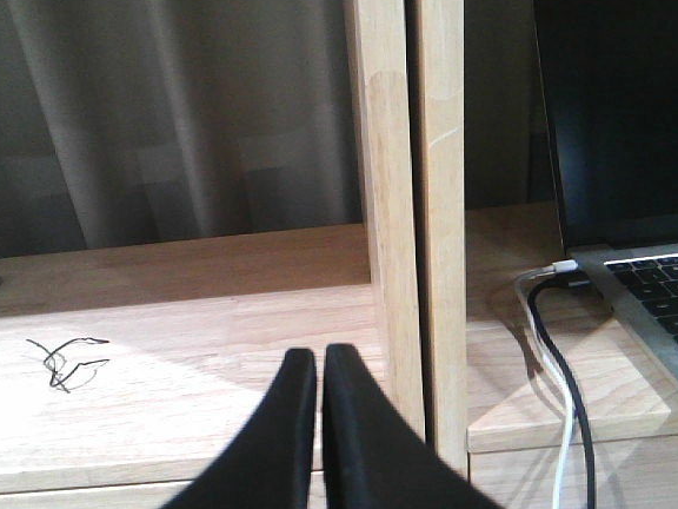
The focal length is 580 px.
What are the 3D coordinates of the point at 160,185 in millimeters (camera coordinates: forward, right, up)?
(661, -204, 79)

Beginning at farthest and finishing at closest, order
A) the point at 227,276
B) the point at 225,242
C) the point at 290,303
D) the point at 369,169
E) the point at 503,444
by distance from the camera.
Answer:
1. the point at 225,242
2. the point at 227,276
3. the point at 290,303
4. the point at 503,444
5. the point at 369,169

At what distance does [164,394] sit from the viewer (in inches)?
14.64

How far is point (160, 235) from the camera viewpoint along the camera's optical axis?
2.199 ft

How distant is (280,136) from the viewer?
2.122 feet

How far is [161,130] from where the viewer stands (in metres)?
0.632

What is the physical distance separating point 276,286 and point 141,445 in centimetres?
19.1

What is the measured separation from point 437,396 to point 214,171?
17.31 inches

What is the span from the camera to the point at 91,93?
1.991 feet

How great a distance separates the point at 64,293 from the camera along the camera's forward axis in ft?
1.708

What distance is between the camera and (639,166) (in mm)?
477

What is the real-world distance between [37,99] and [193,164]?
0.174m

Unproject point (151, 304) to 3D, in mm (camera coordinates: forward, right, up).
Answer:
(487, -158, -42)

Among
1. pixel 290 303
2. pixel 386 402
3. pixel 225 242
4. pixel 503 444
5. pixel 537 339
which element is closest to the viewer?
pixel 386 402

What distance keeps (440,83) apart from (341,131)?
39.9 centimetres

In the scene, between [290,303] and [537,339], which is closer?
[537,339]

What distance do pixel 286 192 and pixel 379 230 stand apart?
0.414 metres

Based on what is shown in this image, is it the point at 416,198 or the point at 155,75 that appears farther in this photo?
the point at 155,75

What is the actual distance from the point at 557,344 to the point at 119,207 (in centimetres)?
49.3

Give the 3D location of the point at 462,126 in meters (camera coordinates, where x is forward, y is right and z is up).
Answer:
(0.256, 0.054, 0.056)

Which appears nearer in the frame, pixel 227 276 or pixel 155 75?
pixel 227 276

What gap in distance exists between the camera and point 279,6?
58.5cm

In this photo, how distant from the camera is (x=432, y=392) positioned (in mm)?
299
